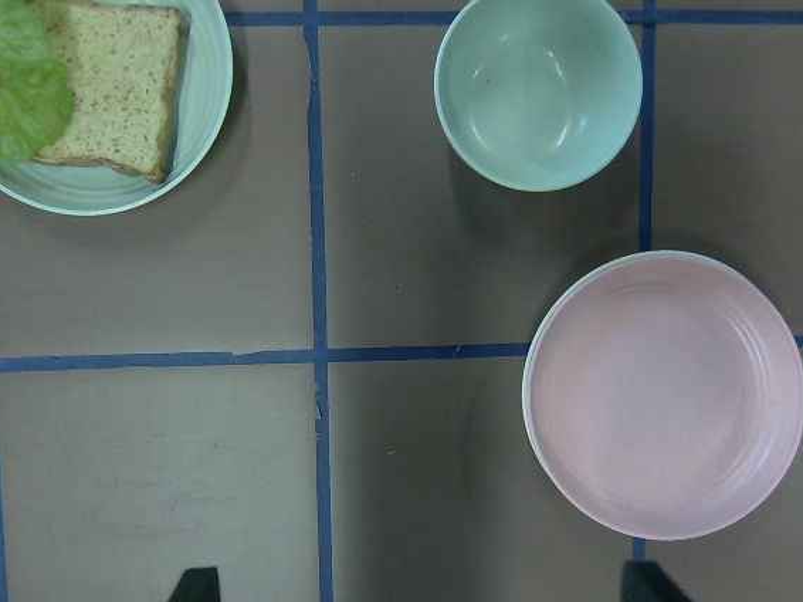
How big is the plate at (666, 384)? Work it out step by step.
True span ≈ 21.0 cm
Edges: (563, 294), (765, 496)
Span in the image = √((765 − 563)² + (496 − 294)²) = 286 px
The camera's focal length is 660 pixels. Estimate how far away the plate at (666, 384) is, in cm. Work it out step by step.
Distance from the camera = focal length × true span / span in the image = 660 × 21.0 / 286 = 48.5 cm
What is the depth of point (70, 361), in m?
0.478
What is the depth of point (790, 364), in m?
0.474
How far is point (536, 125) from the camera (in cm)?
46.7
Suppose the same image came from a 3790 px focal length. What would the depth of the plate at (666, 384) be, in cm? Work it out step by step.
Distance from the camera = focal length × true span / span in the image = 3790 × 21.0 / 286 = 278.3 cm
